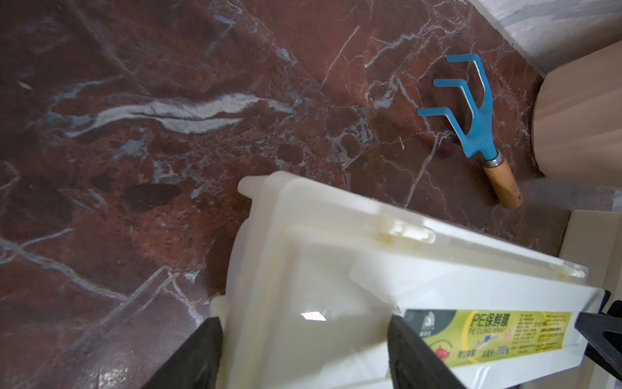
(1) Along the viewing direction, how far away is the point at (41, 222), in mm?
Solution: 109
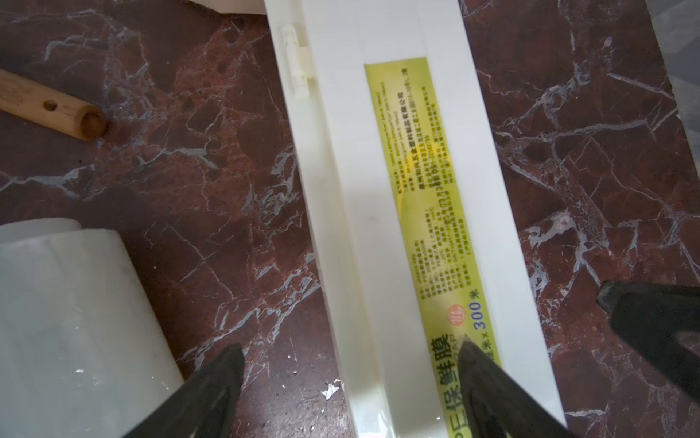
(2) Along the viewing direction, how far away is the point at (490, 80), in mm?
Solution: 223
